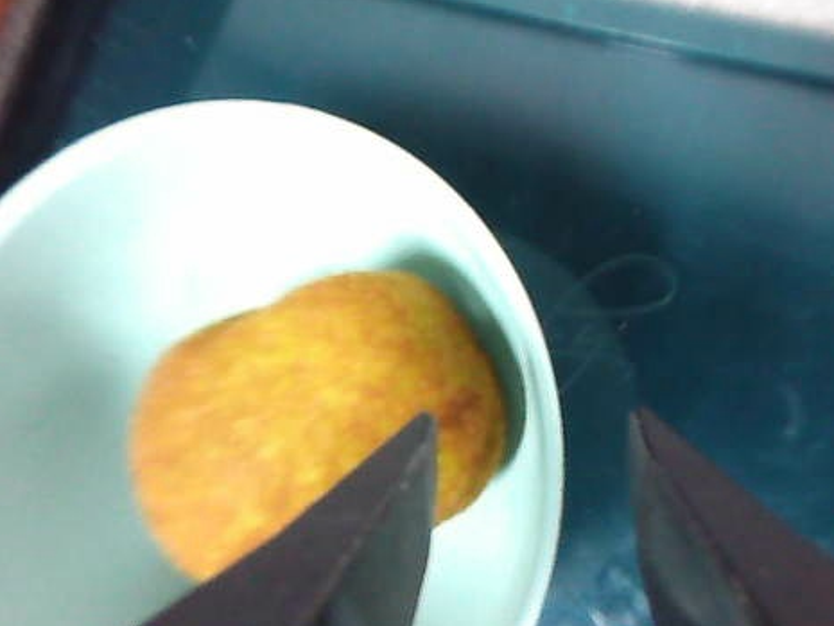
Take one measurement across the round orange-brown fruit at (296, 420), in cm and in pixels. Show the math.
Physical size ≈ 7.0 cm
Opposite edges: (130, 461), (496, 372)
Apparent size = √((496 - 130)² + (461 - 372)²) = 377 px
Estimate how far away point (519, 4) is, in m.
0.194
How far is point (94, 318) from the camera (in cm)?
17.0
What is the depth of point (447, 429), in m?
0.142
